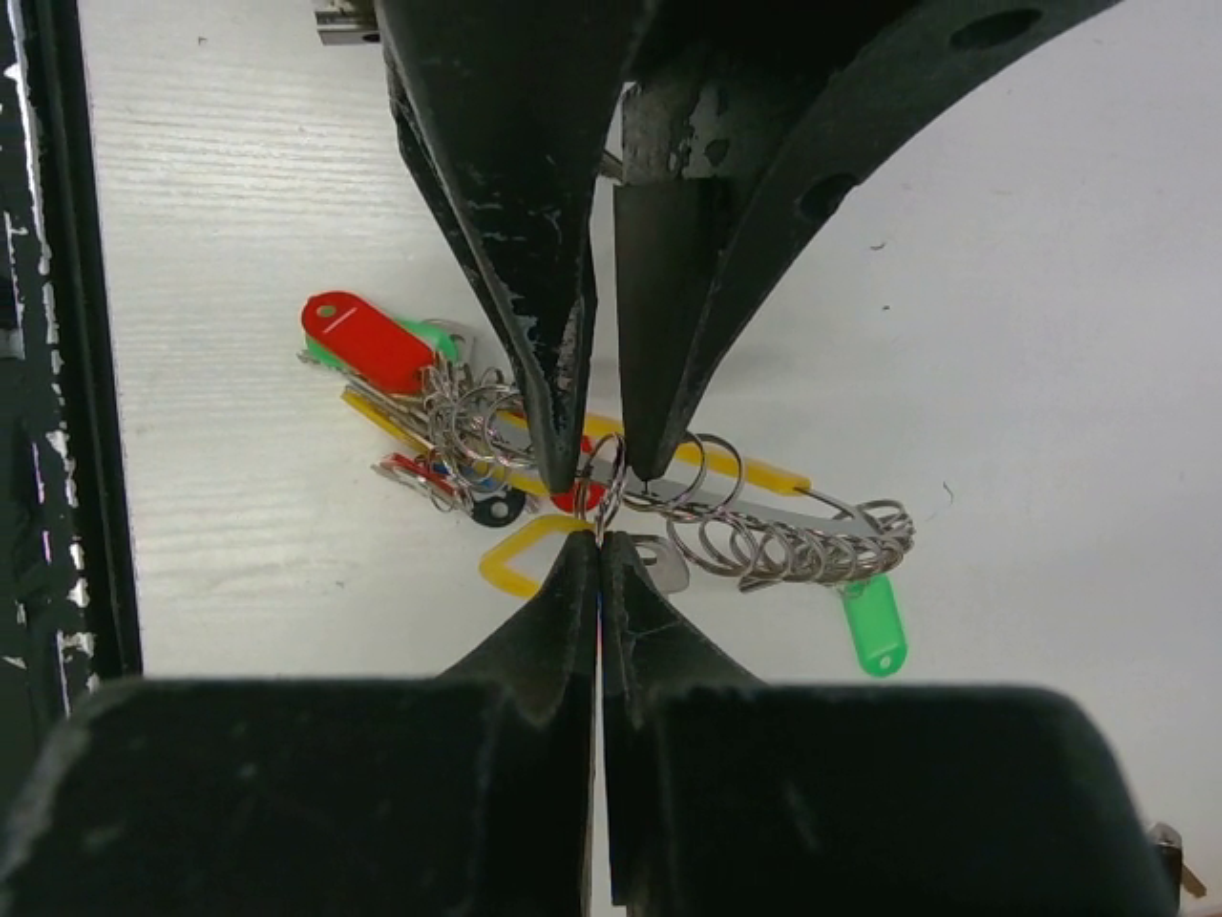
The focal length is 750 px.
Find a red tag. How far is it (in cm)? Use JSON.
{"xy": [388, 354], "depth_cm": 23.3}
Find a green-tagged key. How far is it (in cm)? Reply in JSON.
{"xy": [871, 612], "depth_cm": 30.3}
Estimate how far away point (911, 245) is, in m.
0.29
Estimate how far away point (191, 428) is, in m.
0.24
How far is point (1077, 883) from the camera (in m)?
0.03
